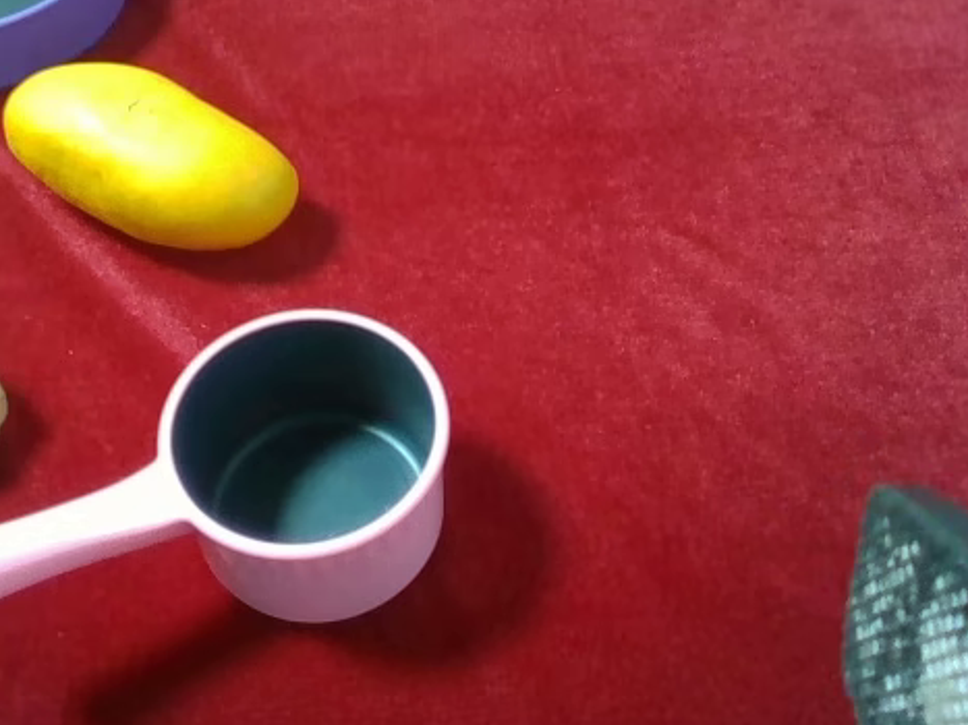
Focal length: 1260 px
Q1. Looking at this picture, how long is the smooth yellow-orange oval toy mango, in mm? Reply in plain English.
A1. Around 113 millimeters long.

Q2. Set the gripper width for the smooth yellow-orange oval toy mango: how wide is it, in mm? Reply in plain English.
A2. 60 millimeters

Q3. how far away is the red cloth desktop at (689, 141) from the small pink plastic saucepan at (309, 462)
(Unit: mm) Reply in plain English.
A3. Estimated: 214 millimeters.

